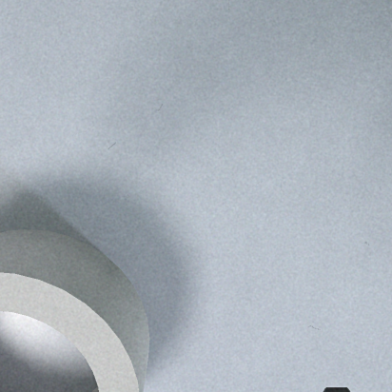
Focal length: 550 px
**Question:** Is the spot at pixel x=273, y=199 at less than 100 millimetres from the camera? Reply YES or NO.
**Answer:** NO

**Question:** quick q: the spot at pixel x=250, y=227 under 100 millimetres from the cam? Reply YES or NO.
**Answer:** NO

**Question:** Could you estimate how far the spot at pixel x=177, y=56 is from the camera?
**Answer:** 223 millimetres

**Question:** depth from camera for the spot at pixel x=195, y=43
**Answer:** 221 millimetres

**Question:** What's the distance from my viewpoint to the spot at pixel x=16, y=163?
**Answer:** 234 millimetres

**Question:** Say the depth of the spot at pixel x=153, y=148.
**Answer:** 232 millimetres

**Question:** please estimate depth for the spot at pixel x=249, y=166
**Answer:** 235 millimetres

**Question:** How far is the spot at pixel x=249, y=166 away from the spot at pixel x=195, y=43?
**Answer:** 57 millimetres

